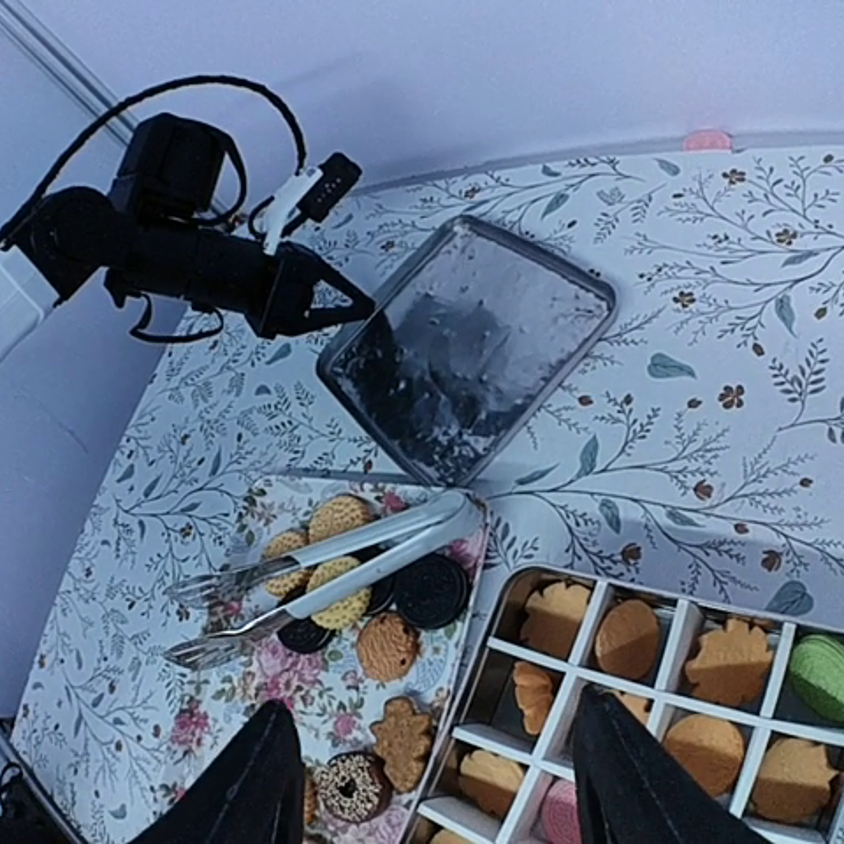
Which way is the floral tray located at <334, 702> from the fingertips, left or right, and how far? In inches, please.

Left by 2.3 inches.

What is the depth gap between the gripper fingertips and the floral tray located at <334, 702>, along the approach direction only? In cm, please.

17.3 centimetres.

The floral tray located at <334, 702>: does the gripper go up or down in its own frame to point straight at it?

Down.

